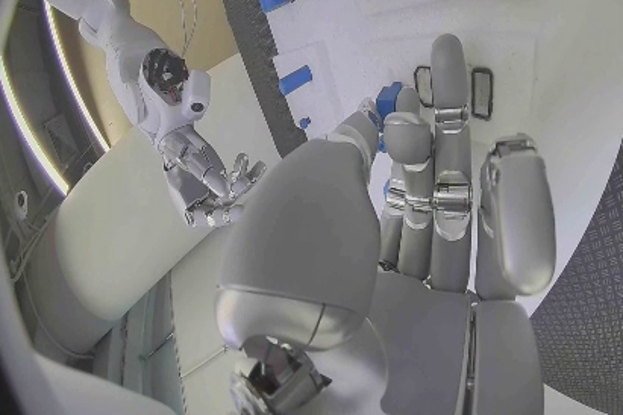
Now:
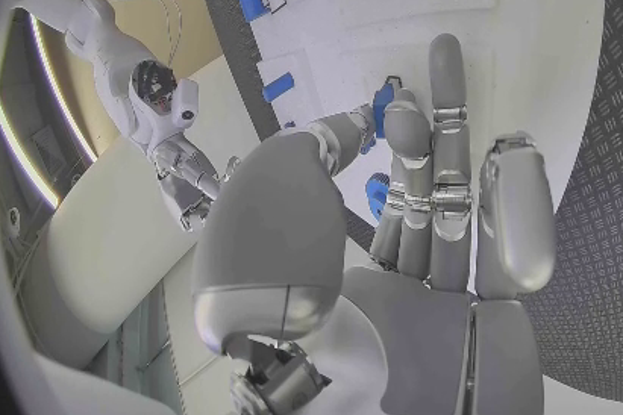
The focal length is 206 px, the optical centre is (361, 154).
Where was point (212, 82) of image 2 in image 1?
[228, 79]
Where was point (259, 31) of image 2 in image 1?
[277, 22]
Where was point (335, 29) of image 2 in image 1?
[359, 17]
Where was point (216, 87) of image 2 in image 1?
[230, 83]
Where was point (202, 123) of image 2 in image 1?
[214, 118]
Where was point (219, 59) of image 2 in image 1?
[234, 57]
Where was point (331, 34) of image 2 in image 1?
[354, 22]
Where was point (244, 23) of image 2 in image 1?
[261, 15]
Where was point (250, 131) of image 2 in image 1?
[263, 126]
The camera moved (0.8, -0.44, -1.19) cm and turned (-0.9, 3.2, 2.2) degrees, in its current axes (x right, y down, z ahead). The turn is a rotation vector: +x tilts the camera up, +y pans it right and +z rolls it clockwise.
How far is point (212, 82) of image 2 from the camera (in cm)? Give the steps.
Match in image 1: (228, 79)
Lens distortion: too large to triangulate
Estimated depth ≈ 132.2 cm
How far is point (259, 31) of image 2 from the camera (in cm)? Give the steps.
Match in image 1: (277, 22)
Lens distortion: too large to triangulate
Estimated depth ≈ 25.5 cm
